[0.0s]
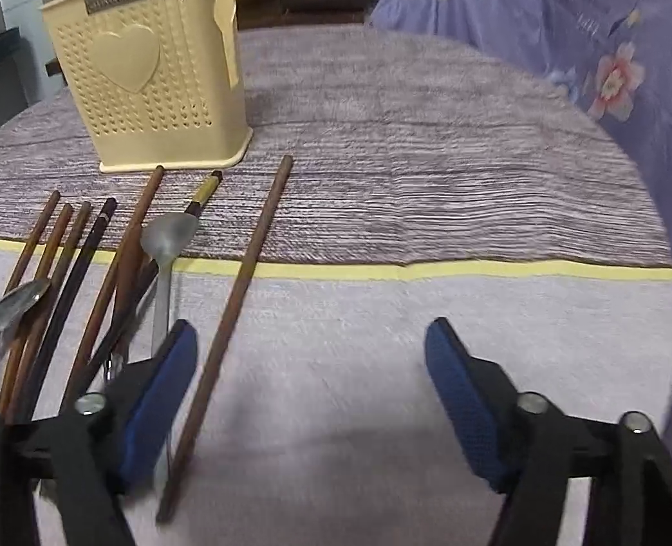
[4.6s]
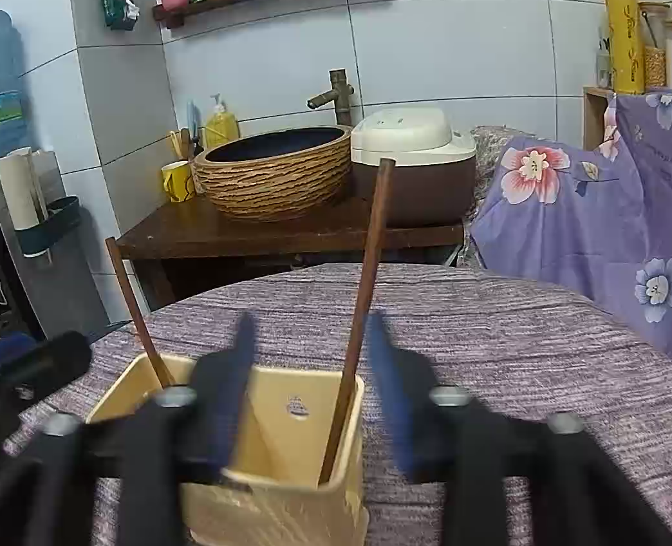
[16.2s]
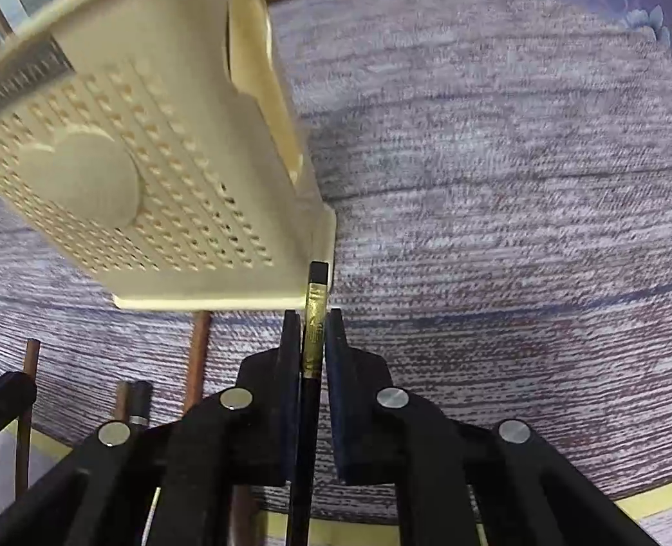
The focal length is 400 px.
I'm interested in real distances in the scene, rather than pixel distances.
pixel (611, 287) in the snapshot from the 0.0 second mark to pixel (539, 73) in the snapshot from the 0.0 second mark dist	32 inches
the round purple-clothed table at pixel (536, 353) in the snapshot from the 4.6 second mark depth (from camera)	15 inches
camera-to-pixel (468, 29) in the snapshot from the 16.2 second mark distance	11 inches
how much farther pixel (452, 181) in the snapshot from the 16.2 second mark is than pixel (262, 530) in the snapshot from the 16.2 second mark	3 inches
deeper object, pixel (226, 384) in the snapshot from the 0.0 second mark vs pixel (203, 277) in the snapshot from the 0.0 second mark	Pixel (203, 277) in the snapshot from the 0.0 second mark
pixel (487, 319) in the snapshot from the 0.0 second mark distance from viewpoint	7 inches
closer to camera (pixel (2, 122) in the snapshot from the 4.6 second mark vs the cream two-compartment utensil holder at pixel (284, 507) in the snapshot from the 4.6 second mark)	The cream two-compartment utensil holder at pixel (284, 507) in the snapshot from the 4.6 second mark
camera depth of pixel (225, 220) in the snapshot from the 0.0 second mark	10 inches
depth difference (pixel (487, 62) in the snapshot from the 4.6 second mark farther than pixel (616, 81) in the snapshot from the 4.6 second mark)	8 inches
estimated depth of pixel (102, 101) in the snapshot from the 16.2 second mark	3 inches
